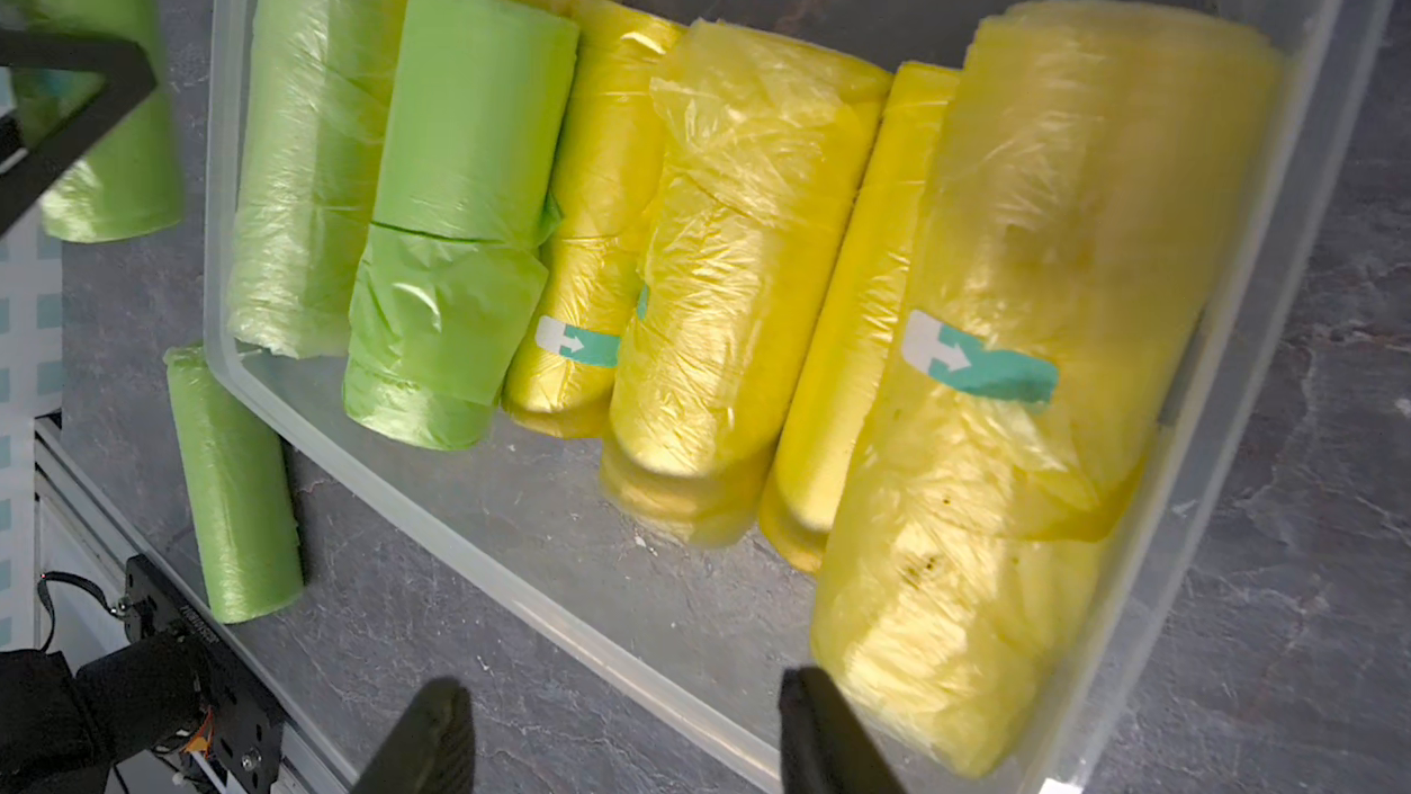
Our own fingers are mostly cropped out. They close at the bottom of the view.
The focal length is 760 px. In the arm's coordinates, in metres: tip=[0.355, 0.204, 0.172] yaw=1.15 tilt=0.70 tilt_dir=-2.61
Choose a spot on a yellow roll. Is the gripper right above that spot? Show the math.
Yellow roll: at (1089, 179)
Where the gripper would land: (843, 532)
Offset right in the image ≈ 0.042 m
Offset up in the image ≈ 0.068 m
Image right, in the arm's axes = (cos(yaw), sin(yaw)) = (cos(1.15), sin(1.15)) = (0.408, 0.913)
Image up, in the arm's axes = (-sin(yaw), cos(yaw)) = (-0.913, 0.408)
Move = offset right × image right + offset up × image up = 0.042 × (0.408, 0.913) + 0.068 × (-0.913, 0.408) = (-0.045, 0.066) m
Goal = tip + move = (0.355, 0.204) + (-0.045, 0.066) = (0.310, 0.270) m
Distance to move = √((-0.045)² + 0.066²) = 0.080 m
Lined up (within 0.02 m)? 0.080 ≥ 0.02, so no
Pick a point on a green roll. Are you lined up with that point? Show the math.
Green roll: at (226, 443)
Where the gripper would land: (843, 532)
Offset right in the image ≈ -0.355 m
Offset up in the image ≈ -0.045 m, ignoring height (the point only appears above the landing spot because of the viewpoint)
Image right, in the arm's axes = (cos(yaw), sin(yaw)) = (cos(1.15), sin(1.15)) = (0.408, 0.913)
Image up, in the arm's axes = (-sin(yaw), cos(yaw)) = (-0.913, 0.408)
Move = offset right × image right + offset up × image up = -0.355 × (0.408, 0.913) + (-0.045) × (-0.913, 0.408) = (-0.104, -0.342) m
Goal = tip + move = (0.355, 0.204) + (-0.104, -0.342) = (0.251, -0.138) m
Distance to move = √((-0.104)² + (-0.342)²) = 0.357 m
Lined up (within 0.02 m)? 0.357 ≥ 0.02, so no
